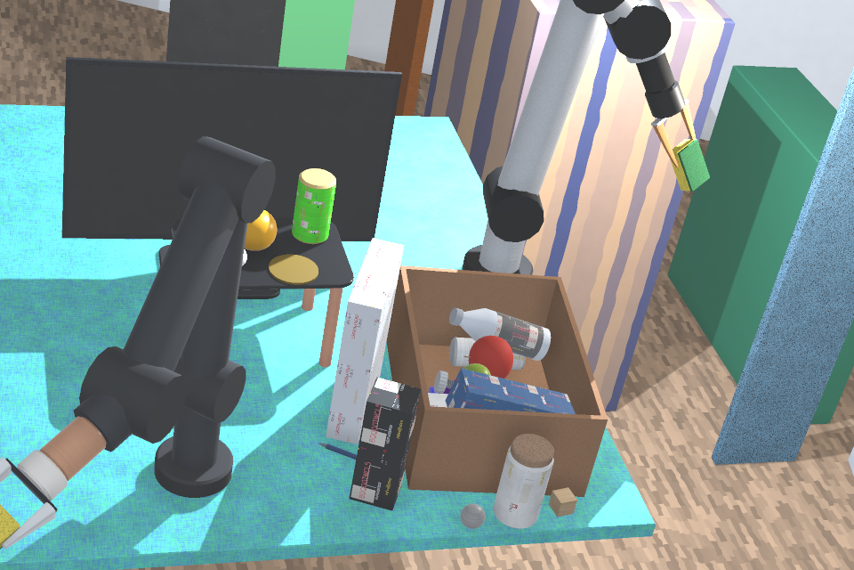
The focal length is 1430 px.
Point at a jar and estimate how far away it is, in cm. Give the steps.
Position in the image: (524, 481)
Edges: (511, 527), (536, 435)
Size in the image = sqrt((536 - 511)**2 + (527 - 435)**2) = 95 px
True size ~ 15.7 cm
Distance = focal length * true size / size in the image = 1430 * 15.7 / 95 = 236.3 cm
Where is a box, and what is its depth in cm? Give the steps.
Position in the image: (384, 443)
Edges: (360, 439), (408, 449)
Size in the image = sqrt((408 - 360)**2 + (449 - 439)**2) = 49 px
True size ~ 7.7 cm
Distance = focal length * true size / size in the image = 1430 * 7.7 / 49 = 224.7 cm
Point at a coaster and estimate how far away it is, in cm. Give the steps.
Position in the image: (294, 269)
Edges: (269, 269), (318, 269)
Size in the image = 318 - 269 = 49 px
True size ~ 8.5 cm
Distance = focal length * true size / size in the image = 1430 * 8.5 / 49 = 248.1 cm
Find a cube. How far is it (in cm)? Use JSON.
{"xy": [562, 501], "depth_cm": 233.2}
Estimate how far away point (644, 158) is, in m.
3.619
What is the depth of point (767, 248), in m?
4.155
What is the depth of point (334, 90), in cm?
257.1
